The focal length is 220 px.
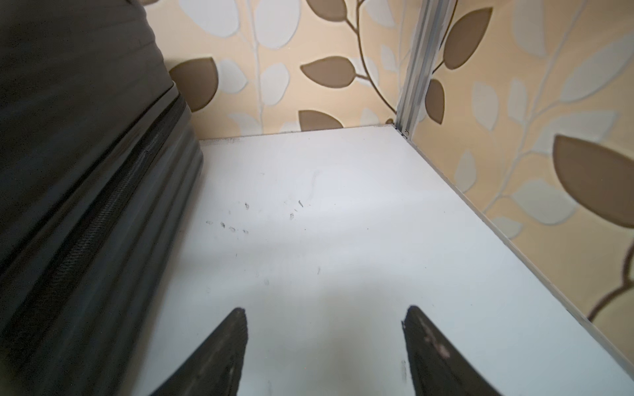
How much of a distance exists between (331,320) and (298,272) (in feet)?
0.182

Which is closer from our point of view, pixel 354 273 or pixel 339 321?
pixel 339 321

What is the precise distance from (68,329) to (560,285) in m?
0.462

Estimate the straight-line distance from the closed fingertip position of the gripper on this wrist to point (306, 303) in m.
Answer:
0.123

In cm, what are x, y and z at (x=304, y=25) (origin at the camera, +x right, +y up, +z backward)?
(-2.5, 27.4, -38.3)

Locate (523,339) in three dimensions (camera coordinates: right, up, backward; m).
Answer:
(0.177, -0.116, -0.191)

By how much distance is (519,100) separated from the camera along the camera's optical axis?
0.296 m

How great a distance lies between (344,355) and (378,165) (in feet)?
0.899

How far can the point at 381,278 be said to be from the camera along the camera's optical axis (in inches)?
9.05

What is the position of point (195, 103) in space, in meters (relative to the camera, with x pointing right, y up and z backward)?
(-0.227, 0.160, -0.411)

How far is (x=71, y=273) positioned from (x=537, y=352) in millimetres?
337

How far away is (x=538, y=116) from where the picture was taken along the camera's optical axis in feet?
0.912

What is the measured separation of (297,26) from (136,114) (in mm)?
299

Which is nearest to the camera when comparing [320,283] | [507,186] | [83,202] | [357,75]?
[83,202]

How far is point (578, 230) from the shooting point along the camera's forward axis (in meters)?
0.252

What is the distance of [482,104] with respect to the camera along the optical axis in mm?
349

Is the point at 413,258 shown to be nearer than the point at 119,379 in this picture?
No

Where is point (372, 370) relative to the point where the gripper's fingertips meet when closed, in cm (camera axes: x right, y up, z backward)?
(4.1, -7.6, -7.8)

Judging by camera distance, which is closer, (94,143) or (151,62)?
(94,143)

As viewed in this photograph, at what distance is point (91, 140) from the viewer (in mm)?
152

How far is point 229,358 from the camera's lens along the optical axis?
82 millimetres

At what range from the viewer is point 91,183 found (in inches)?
5.77

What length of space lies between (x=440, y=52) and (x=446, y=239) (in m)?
0.346

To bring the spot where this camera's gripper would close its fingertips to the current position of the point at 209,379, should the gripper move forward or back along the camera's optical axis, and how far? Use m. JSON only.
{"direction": "back", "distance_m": 0.026}

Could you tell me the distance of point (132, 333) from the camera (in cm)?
17.5

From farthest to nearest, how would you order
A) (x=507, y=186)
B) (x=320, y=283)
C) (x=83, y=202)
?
(x=507, y=186)
(x=320, y=283)
(x=83, y=202)

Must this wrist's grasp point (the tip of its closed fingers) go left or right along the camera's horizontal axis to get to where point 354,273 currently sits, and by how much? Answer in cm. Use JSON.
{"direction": "right", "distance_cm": 3.7}
